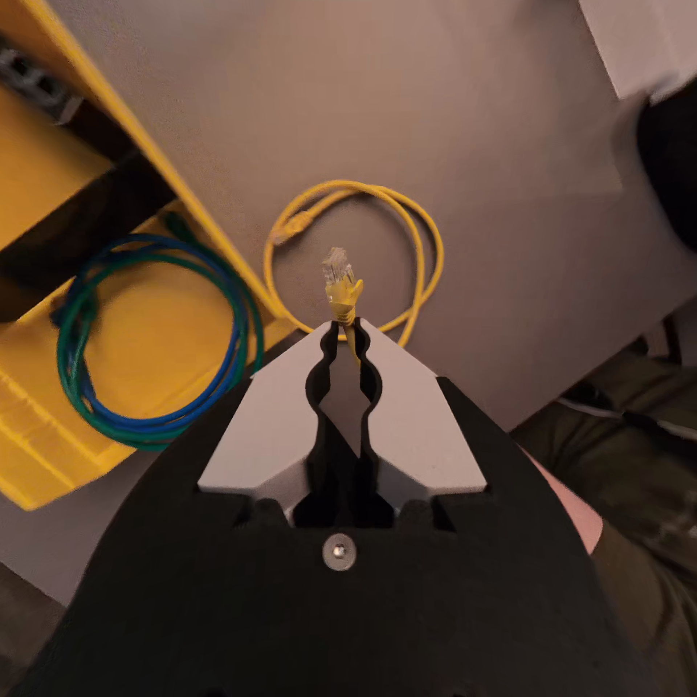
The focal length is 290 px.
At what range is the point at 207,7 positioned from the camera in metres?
0.24

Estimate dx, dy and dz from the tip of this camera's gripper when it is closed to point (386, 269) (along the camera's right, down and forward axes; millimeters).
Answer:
(39, -64, 137)

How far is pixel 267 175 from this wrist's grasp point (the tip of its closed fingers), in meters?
0.19

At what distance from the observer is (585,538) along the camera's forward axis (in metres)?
0.24

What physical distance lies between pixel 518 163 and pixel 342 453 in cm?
33.9

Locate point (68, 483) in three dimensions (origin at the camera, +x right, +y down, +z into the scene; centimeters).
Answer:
(-20.8, 10.0, 21.7)

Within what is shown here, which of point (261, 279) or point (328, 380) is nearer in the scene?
point (328, 380)

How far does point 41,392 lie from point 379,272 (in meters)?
0.30

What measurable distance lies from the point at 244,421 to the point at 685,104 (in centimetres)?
46.3

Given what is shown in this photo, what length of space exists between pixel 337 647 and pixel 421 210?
299 millimetres

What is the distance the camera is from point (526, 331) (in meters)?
0.32

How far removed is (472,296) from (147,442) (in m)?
0.33

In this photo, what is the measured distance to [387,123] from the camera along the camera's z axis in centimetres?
26.6

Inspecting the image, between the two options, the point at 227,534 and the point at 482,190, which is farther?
the point at 482,190

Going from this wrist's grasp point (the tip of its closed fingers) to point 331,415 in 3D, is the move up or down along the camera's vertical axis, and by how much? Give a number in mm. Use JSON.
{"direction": "down", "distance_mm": 86}

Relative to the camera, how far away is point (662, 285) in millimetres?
324

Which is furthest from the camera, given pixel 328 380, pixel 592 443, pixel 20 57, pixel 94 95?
pixel 592 443

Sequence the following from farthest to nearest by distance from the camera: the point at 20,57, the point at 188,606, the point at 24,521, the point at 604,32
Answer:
1. the point at 24,521
2. the point at 604,32
3. the point at 20,57
4. the point at 188,606

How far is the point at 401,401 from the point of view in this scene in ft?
0.28

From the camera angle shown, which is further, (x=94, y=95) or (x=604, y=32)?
(x=604, y=32)

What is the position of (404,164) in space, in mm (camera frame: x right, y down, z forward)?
(52, -172, 274)

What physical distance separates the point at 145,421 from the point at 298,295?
167 mm

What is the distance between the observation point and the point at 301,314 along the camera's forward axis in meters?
0.29

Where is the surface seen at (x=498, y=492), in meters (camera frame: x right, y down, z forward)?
(0.032, 0.031, 0.063)

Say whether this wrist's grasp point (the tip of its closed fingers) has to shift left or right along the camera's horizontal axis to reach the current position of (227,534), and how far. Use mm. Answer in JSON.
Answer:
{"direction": "left", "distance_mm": 21}

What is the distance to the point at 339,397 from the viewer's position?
12.21 inches

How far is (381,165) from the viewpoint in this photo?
0.27m
